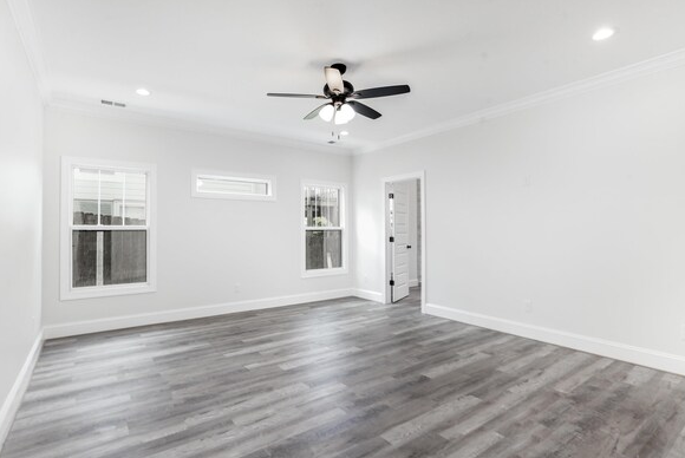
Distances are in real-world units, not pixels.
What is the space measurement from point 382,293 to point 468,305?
1.72 metres

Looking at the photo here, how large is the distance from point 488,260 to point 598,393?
2.08 metres

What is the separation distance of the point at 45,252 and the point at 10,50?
2.63m

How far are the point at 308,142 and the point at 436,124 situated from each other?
2173 mm

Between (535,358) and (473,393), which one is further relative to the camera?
(535,358)

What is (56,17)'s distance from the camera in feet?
8.49

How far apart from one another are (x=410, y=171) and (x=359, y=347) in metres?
3.03

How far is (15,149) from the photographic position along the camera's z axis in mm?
2584

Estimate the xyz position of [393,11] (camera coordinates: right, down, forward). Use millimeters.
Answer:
(365, -1558, 2561)

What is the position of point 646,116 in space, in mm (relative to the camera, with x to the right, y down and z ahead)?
(2870, -1066, 3425)

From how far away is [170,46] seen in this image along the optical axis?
3.00 metres

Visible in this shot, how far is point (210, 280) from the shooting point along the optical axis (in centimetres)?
531

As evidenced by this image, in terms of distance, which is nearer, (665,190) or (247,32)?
(247,32)

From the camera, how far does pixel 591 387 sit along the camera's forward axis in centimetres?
296

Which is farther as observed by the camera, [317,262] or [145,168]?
[317,262]

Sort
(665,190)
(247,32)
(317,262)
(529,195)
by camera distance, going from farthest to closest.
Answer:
(317,262), (529,195), (665,190), (247,32)

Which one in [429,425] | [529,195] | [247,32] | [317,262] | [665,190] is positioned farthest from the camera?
[317,262]

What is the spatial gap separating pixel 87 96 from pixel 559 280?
5.76m

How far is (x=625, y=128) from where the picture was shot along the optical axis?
11.7 ft

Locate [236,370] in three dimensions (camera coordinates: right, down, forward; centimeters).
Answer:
(-98, 130, 328)

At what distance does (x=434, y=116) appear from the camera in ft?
16.0

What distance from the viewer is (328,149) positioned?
657cm

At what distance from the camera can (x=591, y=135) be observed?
3.79 metres
